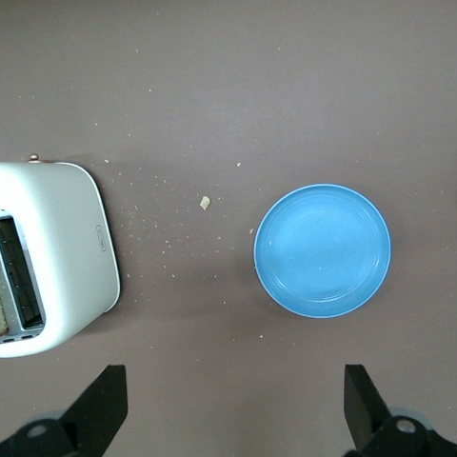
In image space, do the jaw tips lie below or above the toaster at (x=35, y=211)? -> below
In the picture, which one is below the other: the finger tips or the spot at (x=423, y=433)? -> the spot at (x=423, y=433)
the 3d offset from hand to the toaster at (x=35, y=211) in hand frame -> left 23.3 cm, up 6.4 cm and forward 23.8 cm
